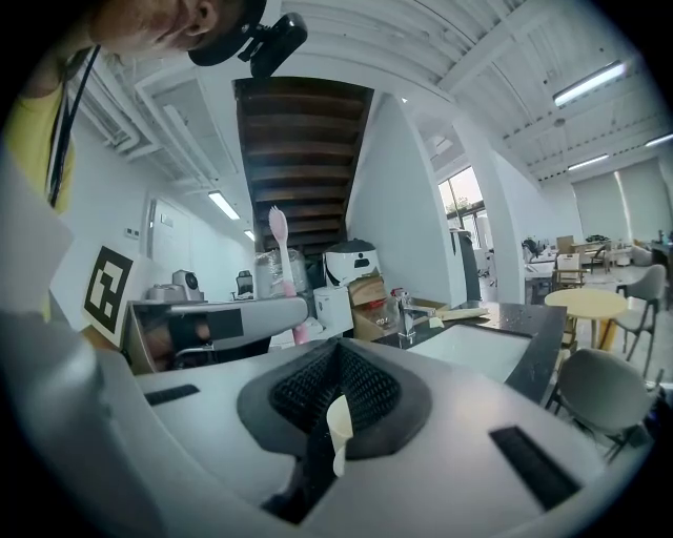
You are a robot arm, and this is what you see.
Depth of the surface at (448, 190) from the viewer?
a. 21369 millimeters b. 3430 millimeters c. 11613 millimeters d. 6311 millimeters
d
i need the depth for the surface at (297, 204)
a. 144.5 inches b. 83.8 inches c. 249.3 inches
b
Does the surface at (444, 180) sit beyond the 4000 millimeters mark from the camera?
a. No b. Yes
b
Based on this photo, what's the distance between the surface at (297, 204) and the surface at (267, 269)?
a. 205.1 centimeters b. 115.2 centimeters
b
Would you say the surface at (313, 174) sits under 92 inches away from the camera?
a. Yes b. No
a
